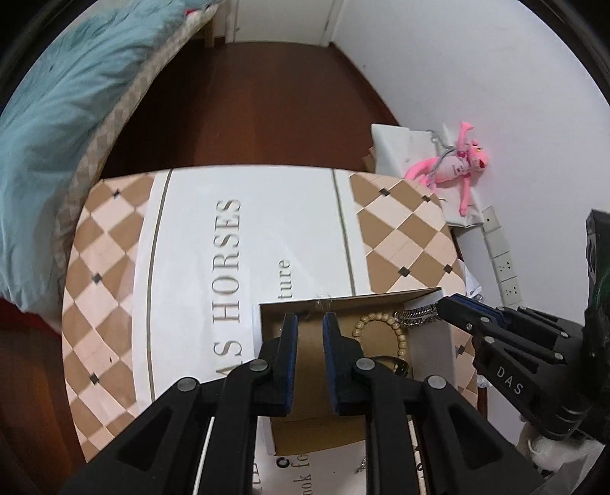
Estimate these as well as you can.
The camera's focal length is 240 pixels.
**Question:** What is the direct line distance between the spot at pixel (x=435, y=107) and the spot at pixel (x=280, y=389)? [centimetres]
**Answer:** 112.1 cm.

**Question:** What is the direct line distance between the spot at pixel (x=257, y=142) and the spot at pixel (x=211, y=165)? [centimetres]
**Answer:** 22.2 cm.

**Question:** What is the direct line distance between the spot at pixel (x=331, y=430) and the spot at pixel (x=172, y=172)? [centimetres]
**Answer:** 34.9 cm.

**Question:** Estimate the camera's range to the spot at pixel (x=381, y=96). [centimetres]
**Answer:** 109.7 cm.

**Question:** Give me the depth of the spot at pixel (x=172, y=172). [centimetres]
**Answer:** 26.0 cm.

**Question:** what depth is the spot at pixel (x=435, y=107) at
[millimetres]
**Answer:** 743 mm.

